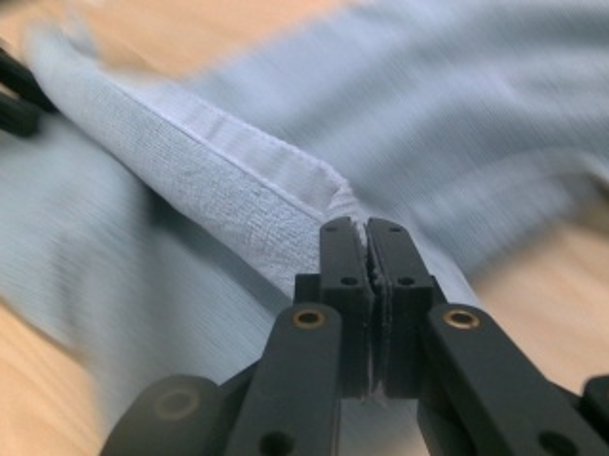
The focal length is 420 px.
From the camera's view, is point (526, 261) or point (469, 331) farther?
point (526, 261)

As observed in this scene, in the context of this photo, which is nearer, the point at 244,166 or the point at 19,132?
the point at 244,166

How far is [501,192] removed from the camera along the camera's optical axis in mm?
175

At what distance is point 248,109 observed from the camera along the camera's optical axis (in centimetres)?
22.9

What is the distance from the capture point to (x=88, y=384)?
17.7 cm

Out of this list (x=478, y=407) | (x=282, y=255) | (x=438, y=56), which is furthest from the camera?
(x=438, y=56)

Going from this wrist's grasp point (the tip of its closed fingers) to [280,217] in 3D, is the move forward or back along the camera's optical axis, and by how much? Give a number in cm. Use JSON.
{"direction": "forward", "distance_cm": 3.9}

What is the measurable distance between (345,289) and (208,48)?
29.1 cm

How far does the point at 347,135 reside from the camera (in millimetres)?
200

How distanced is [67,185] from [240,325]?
14.2 cm

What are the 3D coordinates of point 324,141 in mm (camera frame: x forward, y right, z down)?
(201, 10, -42)

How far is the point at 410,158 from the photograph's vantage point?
0.611 feet

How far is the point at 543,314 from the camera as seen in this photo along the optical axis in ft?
0.505

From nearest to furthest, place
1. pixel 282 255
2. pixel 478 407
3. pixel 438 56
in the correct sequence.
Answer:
pixel 478 407 < pixel 282 255 < pixel 438 56

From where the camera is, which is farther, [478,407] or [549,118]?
[549,118]

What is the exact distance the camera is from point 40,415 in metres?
0.174

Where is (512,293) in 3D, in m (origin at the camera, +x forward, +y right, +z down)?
(0.160, 0.083, 0.026)

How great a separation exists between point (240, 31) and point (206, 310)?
0.775 feet

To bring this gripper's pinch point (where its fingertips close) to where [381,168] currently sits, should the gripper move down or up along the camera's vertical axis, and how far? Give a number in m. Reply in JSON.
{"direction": "up", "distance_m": 0.033}

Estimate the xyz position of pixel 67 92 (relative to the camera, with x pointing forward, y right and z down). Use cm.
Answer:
(24.5, -13.7, -7.9)

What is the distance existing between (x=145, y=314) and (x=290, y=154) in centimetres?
9.0

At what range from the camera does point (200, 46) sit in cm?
31.8

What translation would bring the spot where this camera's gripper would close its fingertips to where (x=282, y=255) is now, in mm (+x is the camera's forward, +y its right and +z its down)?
(37, -22, 3)

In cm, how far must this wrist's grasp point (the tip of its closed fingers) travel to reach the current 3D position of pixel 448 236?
7.4

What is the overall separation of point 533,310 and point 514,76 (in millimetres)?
118

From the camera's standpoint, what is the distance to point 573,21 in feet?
0.675

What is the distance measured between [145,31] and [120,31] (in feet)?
0.085
